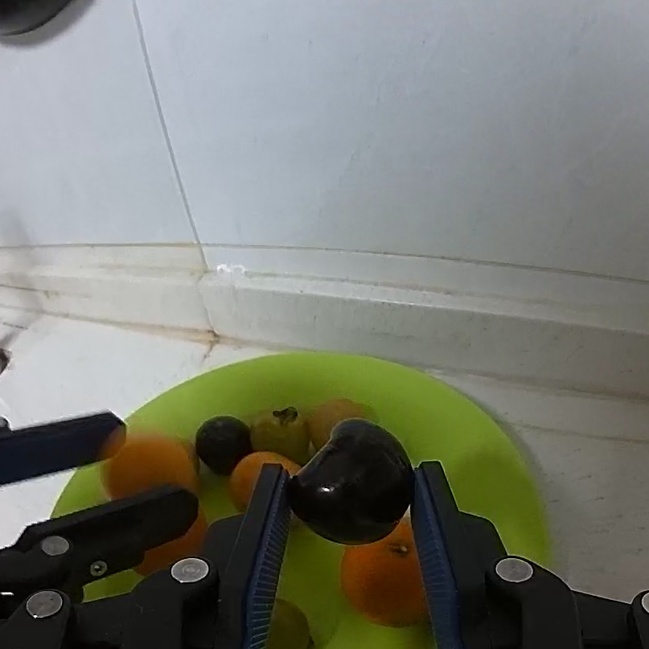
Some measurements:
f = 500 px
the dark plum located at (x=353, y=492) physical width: 3 centimeters
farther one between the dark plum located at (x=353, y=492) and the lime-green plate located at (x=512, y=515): The lime-green plate
